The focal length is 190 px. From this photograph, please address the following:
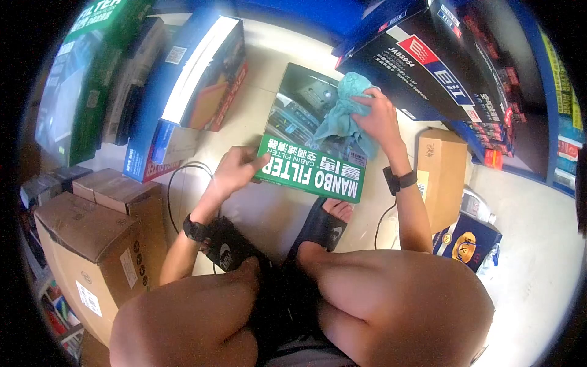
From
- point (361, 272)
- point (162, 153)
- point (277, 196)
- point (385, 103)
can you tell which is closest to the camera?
point (361, 272)

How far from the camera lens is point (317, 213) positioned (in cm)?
51.5

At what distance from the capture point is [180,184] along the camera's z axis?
1.429 feet

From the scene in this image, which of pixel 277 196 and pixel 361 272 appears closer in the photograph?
pixel 361 272

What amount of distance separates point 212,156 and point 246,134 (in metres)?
0.10

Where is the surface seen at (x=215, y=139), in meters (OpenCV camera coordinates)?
(-0.228, -0.133, 0.433)

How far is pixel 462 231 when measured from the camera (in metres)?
0.59

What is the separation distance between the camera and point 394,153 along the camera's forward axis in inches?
13.65

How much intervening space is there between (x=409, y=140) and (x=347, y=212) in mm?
356

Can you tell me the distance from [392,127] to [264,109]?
0.31 meters

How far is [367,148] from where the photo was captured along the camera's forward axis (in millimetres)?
439

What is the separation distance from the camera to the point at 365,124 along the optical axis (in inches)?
14.55

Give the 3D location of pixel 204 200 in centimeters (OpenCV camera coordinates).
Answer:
(-16.5, 1.6, 28.2)

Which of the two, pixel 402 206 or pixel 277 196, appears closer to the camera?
pixel 402 206

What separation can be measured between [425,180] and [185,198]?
2.468 ft

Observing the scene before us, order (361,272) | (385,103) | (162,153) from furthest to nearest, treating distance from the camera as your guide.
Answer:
(385,103)
(162,153)
(361,272)

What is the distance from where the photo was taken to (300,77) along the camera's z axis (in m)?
0.40

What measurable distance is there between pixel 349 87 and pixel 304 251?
1.406ft

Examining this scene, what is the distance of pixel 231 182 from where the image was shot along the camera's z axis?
0.29 meters

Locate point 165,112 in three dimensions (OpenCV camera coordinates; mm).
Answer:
(-188, -106, 188)

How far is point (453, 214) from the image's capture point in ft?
1.98

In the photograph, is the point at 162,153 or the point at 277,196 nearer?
the point at 162,153

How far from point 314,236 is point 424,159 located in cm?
44.1
